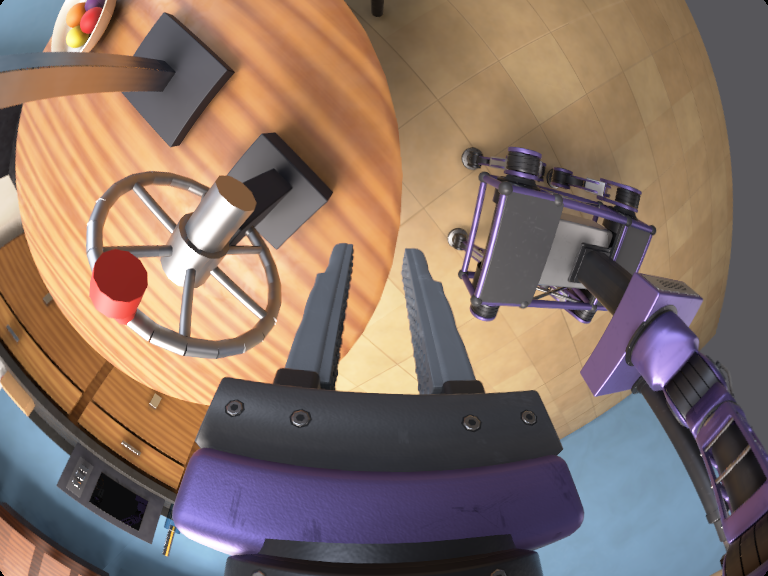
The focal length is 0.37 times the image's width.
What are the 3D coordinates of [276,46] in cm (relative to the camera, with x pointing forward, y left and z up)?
(26.6, 14.2, 31.9)

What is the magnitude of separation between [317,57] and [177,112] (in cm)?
20.8

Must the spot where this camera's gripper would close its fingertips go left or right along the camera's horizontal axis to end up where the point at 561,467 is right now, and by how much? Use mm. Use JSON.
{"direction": "right", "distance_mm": 41}

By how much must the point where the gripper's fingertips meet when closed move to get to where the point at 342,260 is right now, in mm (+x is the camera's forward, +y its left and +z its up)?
(-26, 17, -3)

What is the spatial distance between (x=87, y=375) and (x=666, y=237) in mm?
3541

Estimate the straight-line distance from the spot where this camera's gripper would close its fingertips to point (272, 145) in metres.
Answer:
0.235

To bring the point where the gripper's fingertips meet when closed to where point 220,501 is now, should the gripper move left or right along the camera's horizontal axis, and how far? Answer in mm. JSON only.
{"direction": "left", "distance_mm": 25}

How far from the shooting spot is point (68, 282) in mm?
433

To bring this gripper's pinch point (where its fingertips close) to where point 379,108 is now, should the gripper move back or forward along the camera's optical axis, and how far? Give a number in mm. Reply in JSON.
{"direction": "forward", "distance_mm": 155}

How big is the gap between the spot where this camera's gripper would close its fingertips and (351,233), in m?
0.258

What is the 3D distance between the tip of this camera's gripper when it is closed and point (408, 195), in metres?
1.025

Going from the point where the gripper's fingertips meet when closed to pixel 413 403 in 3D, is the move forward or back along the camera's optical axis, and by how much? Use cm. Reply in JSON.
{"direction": "back", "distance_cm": 10.7}

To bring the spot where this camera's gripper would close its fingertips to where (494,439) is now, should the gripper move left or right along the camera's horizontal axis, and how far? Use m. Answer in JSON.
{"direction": "right", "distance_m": 0.027}

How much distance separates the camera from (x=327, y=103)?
31.6cm

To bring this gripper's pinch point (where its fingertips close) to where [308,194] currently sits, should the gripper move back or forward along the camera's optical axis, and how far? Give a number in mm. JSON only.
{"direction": "forward", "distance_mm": 161}

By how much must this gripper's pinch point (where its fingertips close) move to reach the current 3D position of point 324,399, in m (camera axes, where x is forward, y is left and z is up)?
(-0.108, 0.010, -0.042)

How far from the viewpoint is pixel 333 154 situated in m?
0.353

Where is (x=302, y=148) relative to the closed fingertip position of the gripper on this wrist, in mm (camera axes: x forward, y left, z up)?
(179, 107, 171)

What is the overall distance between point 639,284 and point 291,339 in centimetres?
67.4

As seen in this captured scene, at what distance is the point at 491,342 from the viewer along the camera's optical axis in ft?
5.108
